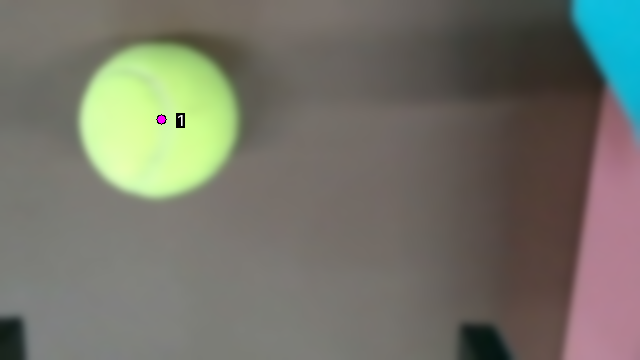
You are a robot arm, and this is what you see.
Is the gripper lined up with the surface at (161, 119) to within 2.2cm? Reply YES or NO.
NO
